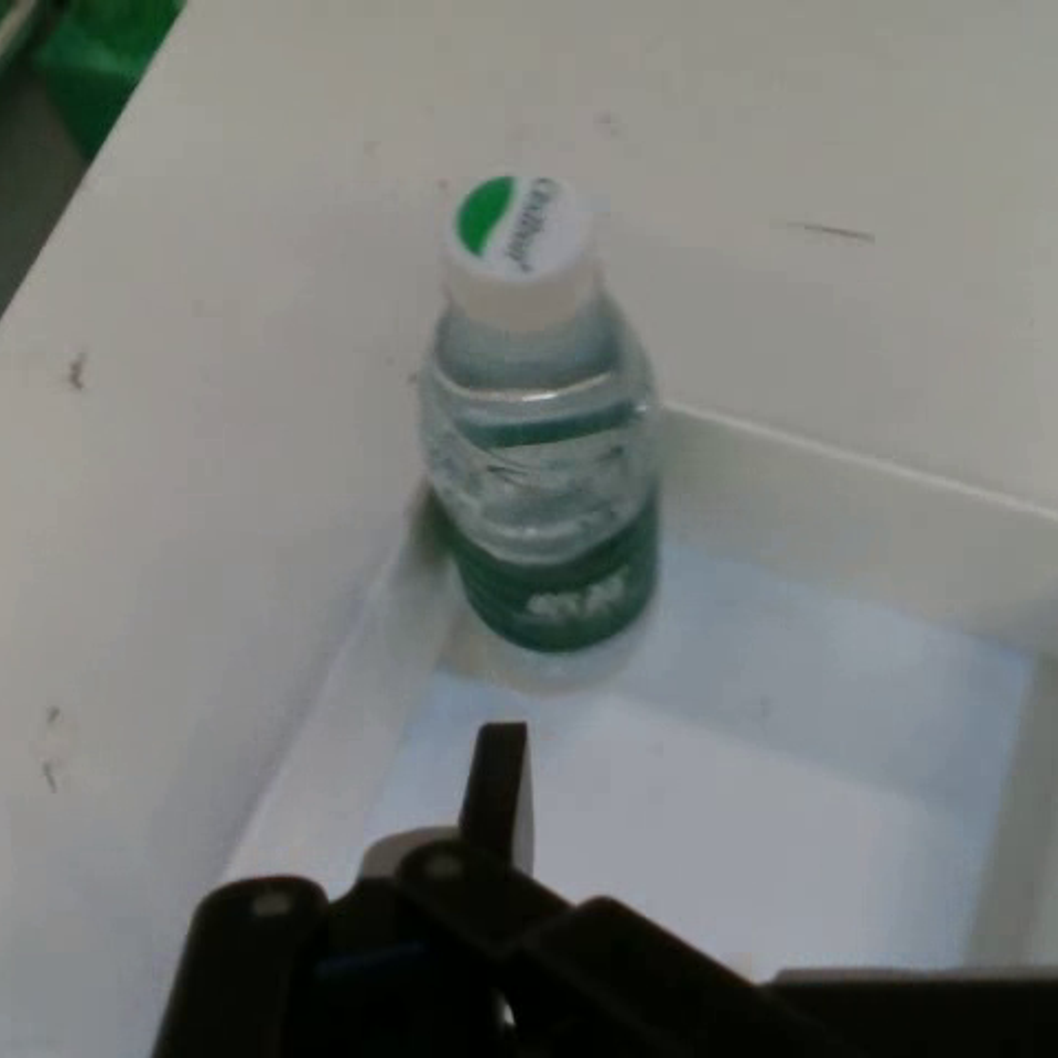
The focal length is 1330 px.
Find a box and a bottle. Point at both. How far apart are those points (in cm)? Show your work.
Box: pixel (907, 552), depth ≈ 39.1 cm
Bottle: pixel (532, 441), depth ≈ 30.3 cm
Gap in the image plane ≈ 11.0 cm
Depth gap = 39.1 - 30.3 = 8.8 cm
Total distance = √(gap in the image plane² + depth gap²) = √(11.0² + 8.8²) = 14.1 cm
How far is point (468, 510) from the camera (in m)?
0.328
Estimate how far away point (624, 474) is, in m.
0.323
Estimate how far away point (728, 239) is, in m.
0.514
